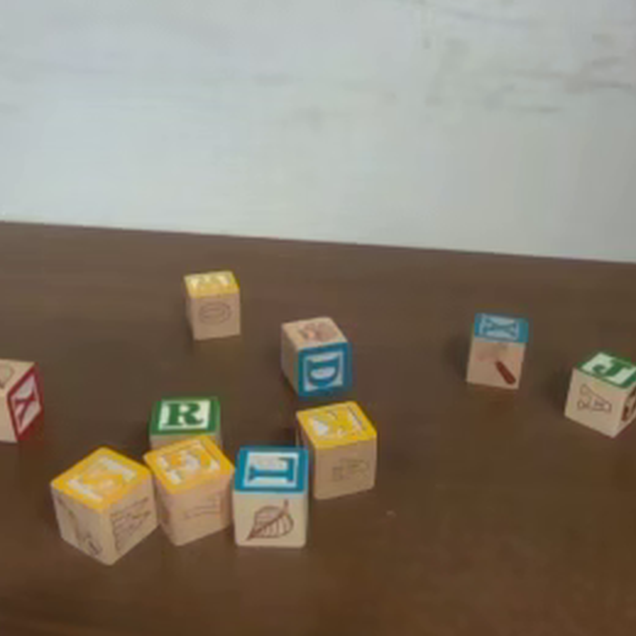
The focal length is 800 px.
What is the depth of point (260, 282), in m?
0.575
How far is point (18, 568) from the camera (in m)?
0.328
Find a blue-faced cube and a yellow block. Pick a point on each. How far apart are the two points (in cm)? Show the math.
Blue-faced cube: pixel (272, 465), depth: about 34.1 cm
Yellow block: pixel (192, 463), depth: about 34.1 cm
Offset across the image: about 3.5 cm
Depth offset = 34.1 - 34.1 = 0.0 cm
Distance = sqrt(offset across the image^2 + depth offset^2) = sqrt(3.5^2 + 0.0^2) = 3.5 cm
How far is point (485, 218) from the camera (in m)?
0.623
